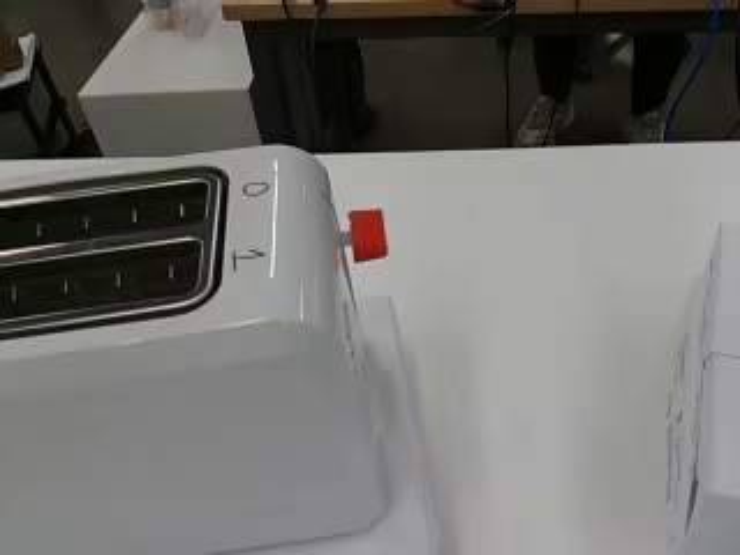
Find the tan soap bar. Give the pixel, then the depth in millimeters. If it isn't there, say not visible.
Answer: not visible
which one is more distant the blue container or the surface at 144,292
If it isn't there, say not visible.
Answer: not visible
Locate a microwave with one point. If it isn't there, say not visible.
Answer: not visible
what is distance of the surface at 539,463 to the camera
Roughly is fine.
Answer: 487 mm, roughly.
